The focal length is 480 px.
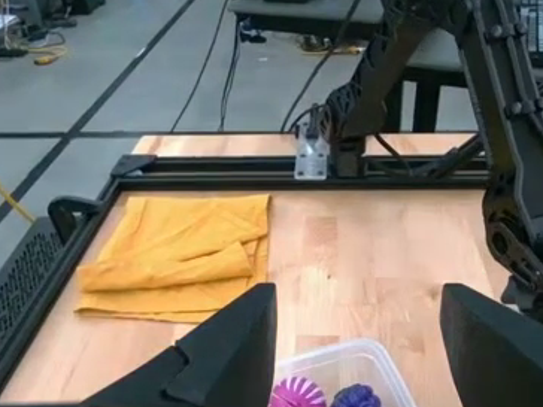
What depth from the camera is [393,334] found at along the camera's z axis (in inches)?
20.85

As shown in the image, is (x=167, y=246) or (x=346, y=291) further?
(x=167, y=246)

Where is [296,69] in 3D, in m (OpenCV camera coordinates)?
(0.182, -0.945, 3.459)

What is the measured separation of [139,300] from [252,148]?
0.372 m

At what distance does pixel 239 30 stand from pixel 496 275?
915 mm

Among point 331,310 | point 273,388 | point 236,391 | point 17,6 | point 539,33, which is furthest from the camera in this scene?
point 17,6

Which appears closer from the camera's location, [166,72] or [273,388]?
[273,388]

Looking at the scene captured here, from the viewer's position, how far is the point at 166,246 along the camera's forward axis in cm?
66.5

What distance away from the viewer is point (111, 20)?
4.757 meters

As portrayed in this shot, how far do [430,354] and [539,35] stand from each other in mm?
827

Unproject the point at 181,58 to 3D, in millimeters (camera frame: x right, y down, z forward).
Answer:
(-679, -1102, 3828)

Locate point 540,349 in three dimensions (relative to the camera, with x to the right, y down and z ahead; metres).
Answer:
(0.041, 0.022, 0.068)

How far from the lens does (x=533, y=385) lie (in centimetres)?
6.5

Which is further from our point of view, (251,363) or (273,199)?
(273,199)

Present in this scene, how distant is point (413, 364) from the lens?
0.494m

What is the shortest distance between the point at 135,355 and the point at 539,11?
119.0cm

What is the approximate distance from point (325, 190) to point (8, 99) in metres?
3.270

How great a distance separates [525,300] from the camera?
0.347 metres

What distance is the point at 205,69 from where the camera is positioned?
361.0 centimetres

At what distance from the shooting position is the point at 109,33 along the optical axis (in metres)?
4.424

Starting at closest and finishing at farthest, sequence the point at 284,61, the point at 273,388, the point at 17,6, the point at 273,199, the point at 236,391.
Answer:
the point at 236,391, the point at 273,388, the point at 273,199, the point at 284,61, the point at 17,6

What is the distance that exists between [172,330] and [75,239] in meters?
0.220

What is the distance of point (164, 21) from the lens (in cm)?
464.2
